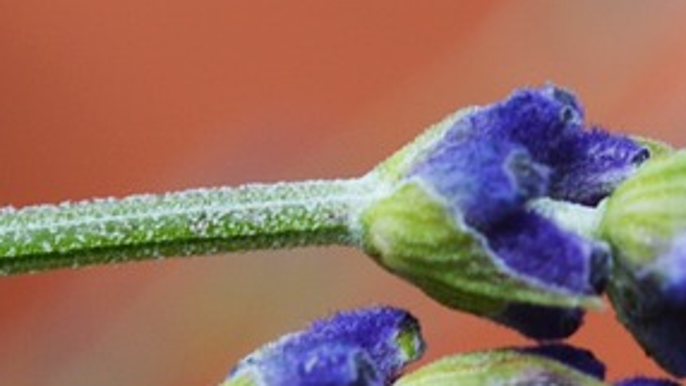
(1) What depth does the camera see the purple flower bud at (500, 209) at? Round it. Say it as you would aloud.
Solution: Sixteen centimetres
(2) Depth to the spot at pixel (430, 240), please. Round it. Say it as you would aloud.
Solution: Sixteen centimetres
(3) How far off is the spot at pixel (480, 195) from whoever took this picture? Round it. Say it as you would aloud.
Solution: Sixteen centimetres
